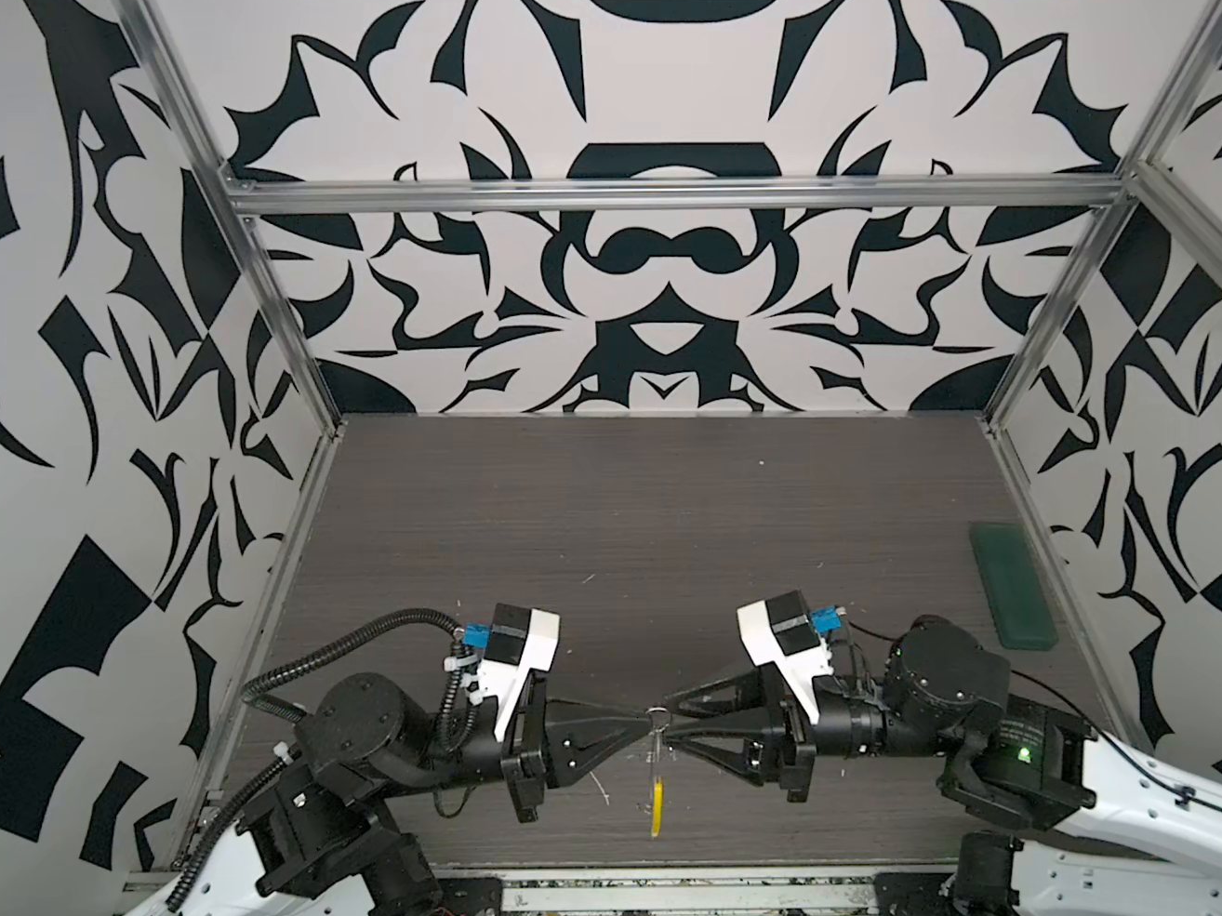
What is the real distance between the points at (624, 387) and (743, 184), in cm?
39.4
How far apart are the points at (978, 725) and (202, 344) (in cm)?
98.1
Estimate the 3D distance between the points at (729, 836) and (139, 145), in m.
1.037
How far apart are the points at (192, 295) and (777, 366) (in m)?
0.865
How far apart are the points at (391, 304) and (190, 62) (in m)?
0.369
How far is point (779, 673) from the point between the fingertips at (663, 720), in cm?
10.5
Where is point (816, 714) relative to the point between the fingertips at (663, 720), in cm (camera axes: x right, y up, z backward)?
10.4, 1.6, 3.8
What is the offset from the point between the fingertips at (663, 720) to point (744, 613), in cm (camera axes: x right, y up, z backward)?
5.3, 8.8, 4.6
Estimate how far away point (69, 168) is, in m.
0.702
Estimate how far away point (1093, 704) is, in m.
0.925
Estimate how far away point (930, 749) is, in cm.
49.9
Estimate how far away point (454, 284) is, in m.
1.071
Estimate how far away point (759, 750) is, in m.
0.501
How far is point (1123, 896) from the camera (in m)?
0.571
